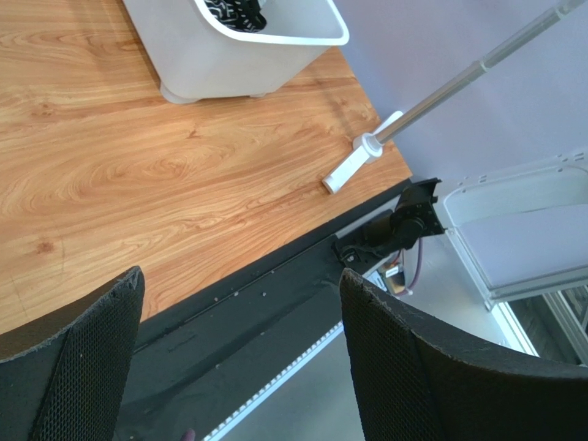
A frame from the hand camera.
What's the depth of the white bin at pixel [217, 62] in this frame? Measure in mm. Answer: 494 mm
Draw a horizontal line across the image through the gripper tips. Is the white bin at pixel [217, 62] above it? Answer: Yes
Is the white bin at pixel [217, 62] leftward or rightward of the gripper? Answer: Left
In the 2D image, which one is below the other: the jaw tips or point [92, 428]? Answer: Point [92, 428]
